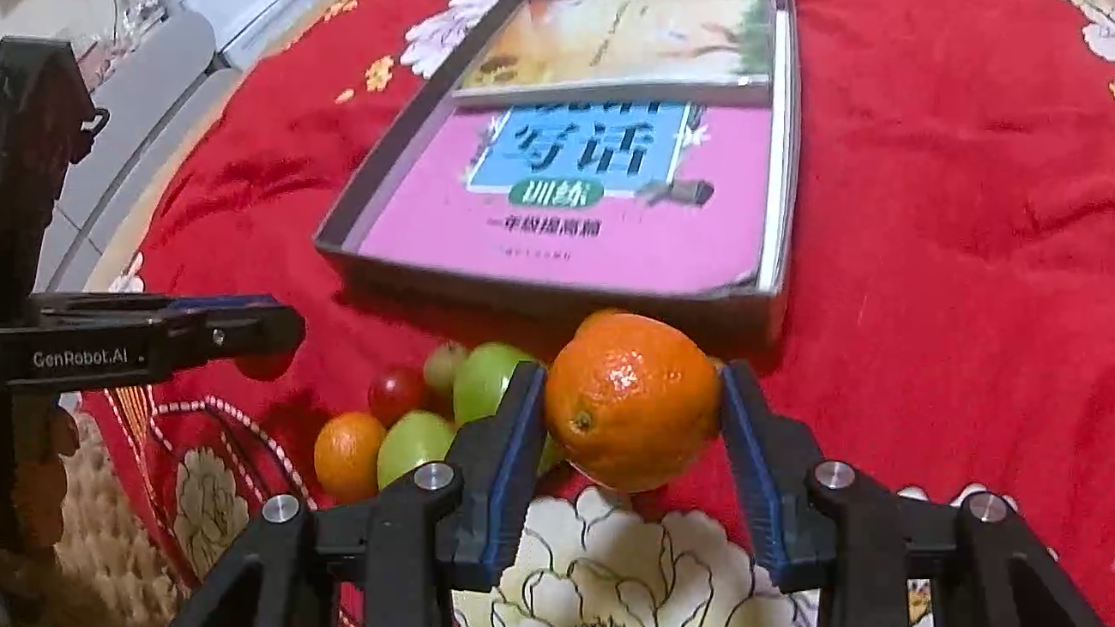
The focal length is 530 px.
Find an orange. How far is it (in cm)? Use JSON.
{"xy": [630, 388], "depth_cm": 10.7}
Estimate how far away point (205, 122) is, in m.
0.49
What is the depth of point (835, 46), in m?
0.30
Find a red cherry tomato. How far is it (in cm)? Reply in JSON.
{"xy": [401, 391], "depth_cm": 19.5}
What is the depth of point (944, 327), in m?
0.18
